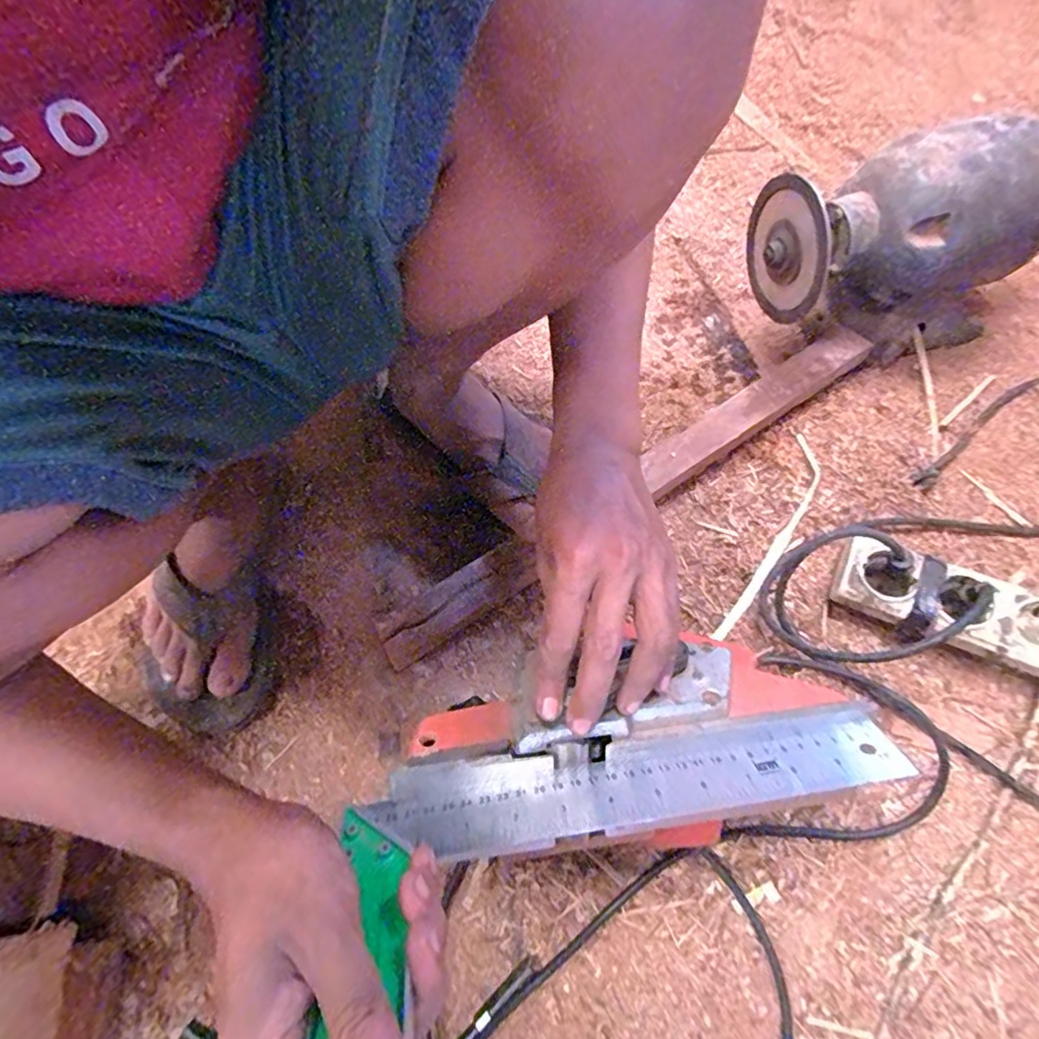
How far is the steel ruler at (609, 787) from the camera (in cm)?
31.9
